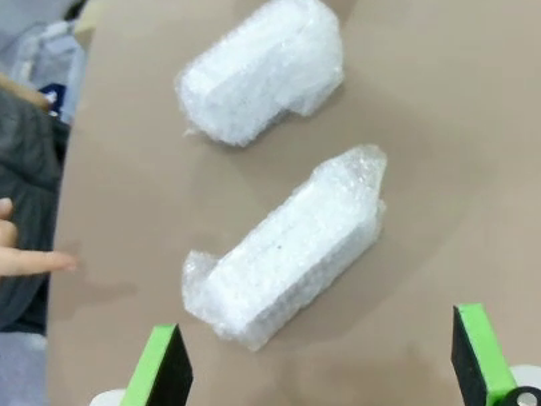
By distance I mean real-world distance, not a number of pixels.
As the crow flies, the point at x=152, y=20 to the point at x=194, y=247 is 11.9 inches.
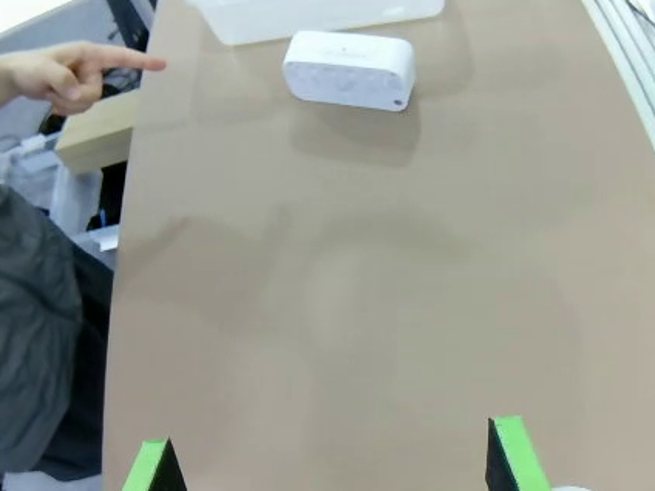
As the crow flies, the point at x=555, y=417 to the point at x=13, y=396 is 22.4 inches.
